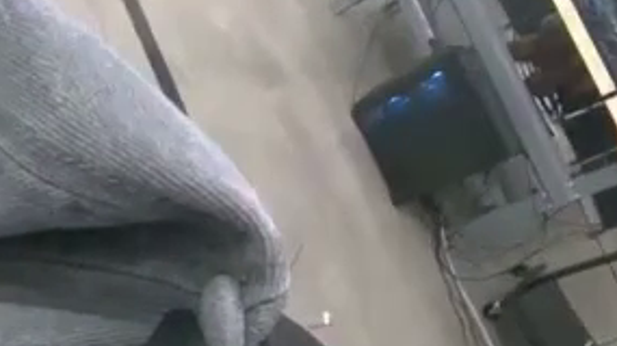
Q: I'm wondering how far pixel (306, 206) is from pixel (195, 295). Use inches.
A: 95 in.
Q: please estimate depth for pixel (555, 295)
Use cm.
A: 347 cm.
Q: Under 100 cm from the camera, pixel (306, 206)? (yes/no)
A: No.
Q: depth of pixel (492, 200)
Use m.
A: 3.27 m.
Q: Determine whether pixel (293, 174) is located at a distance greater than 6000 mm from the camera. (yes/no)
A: No.
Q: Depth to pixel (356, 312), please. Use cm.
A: 250 cm.
